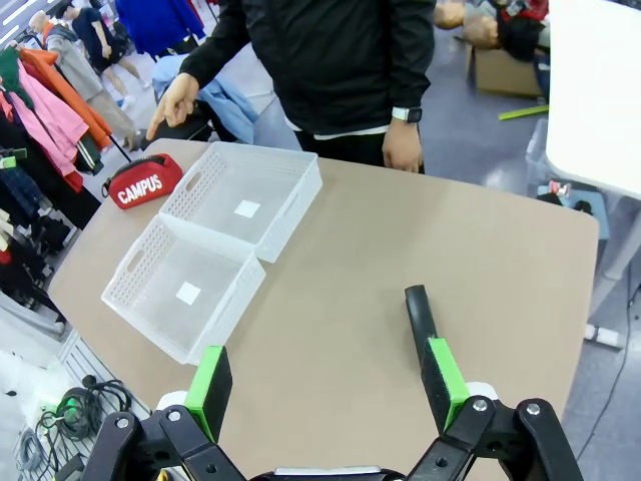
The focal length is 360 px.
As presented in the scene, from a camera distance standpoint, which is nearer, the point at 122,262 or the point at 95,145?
the point at 122,262

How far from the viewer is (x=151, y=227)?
0.699 m

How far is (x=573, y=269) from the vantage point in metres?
0.454

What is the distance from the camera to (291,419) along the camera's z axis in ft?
1.569

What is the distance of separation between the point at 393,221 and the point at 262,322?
273 mm

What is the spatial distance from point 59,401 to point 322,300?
79.4cm

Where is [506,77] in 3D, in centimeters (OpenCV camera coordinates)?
(111.9, -102.9, 183.2)

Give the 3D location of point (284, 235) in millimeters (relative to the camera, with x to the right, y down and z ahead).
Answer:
(-64, -21, 639)

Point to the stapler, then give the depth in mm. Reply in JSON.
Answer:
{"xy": [421, 311], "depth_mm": 450}

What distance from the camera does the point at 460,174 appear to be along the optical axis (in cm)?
175.8

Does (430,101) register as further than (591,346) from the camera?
Yes

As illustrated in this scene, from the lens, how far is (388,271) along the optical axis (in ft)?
1.833

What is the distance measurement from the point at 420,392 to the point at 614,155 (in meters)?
0.581

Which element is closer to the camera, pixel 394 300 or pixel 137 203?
pixel 394 300

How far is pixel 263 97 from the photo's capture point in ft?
9.082

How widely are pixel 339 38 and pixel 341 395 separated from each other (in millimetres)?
606

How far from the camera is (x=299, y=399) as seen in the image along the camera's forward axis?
0.492 meters

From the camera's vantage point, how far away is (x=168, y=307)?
2.161ft
